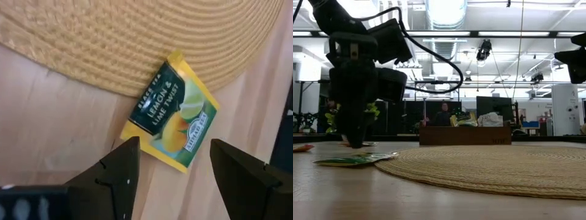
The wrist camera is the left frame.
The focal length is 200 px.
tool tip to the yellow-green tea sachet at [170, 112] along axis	1 inch
